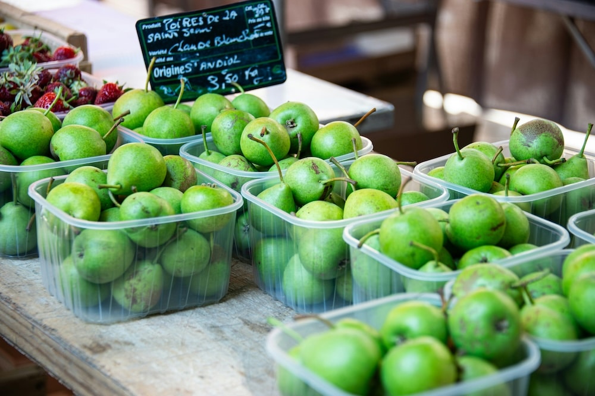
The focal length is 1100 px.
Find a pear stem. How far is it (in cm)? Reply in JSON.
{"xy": [269, 152], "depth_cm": 102.8}
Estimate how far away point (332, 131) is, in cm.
109.2
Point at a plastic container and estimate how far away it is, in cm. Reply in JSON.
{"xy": [422, 280], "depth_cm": 84.8}
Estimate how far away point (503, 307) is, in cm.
76.7
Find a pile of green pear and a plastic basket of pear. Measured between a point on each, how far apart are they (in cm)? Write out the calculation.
Pile of green pear: at (136, 235), depth ~ 92.8 cm
Plastic basket of pear: at (443, 244), depth ~ 92.9 cm
Difference in the image plane ~ 25.8 cm
Depth difference = 92.9 - 92.8 = 0.1 cm
Distance = sqrt(difference in the image plane**2 + depth difference**2) = sqrt(25.8**2 + 0.1**2) = 25.8 cm
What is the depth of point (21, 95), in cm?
119.9
